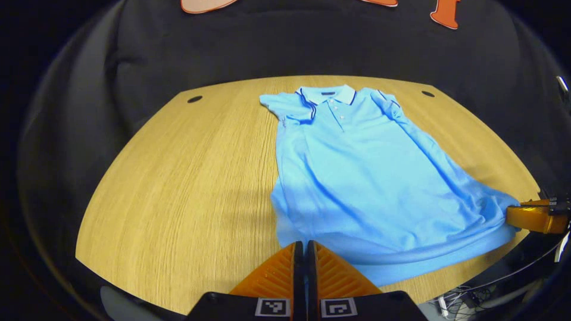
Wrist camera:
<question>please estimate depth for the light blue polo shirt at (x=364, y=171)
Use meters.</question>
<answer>The depth is 0.274 m.</answer>
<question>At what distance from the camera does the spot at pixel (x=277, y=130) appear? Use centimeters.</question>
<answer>37.6 cm, roughly.</answer>
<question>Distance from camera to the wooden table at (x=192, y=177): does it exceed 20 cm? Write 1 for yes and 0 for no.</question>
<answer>1</answer>
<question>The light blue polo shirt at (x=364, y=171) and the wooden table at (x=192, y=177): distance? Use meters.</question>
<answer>0.286 m or so.</answer>
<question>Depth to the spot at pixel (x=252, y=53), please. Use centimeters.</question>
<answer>The depth is 56.0 cm.</answer>
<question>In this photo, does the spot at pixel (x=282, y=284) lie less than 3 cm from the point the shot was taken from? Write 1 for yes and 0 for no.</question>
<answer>0</answer>
